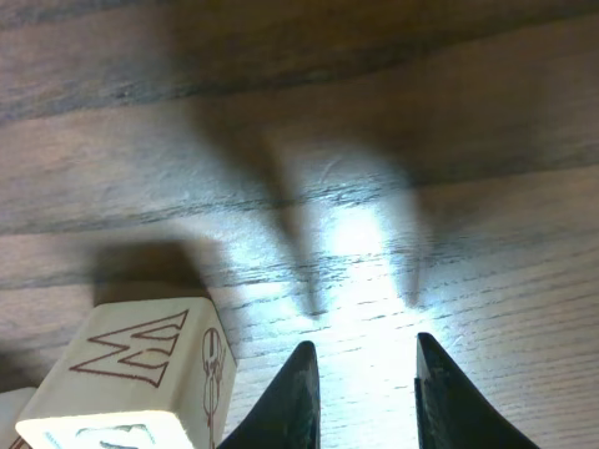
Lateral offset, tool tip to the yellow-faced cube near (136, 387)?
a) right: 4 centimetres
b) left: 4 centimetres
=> b) left: 4 centimetres
